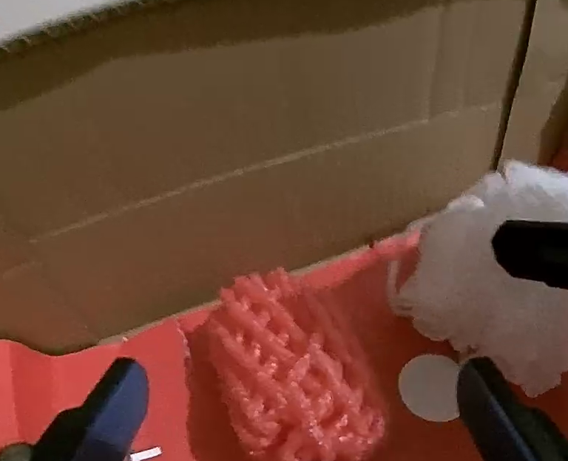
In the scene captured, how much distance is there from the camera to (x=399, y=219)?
0.22m

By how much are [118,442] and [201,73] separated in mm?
103

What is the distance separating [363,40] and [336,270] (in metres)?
0.11

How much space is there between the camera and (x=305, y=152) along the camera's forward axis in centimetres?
16.6

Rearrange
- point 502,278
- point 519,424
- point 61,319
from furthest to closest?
1. point 61,319
2. point 502,278
3. point 519,424

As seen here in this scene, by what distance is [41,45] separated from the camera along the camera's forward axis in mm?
102

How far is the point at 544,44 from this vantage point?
17.1cm

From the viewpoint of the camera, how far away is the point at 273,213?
182 mm

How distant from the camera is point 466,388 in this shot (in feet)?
0.34

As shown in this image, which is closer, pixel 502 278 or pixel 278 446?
pixel 278 446

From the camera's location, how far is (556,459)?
6.4cm

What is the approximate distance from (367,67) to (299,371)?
0.10 metres

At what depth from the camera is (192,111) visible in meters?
0.14

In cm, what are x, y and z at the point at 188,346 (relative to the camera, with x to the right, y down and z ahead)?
(-4.1, 5.0, 18.9)

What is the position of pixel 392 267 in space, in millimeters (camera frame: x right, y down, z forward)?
(52, 18, 214)

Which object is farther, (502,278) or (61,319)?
(61,319)

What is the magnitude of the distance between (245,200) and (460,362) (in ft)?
0.37

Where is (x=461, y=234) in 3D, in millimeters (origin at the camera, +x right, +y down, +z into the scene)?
(67, 1, 163)

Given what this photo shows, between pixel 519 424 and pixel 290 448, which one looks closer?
pixel 519 424

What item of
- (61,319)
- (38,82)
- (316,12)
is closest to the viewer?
(38,82)

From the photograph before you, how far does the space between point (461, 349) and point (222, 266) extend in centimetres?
10.7

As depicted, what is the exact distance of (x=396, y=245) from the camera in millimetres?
222

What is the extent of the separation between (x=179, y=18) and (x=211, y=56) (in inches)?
0.64
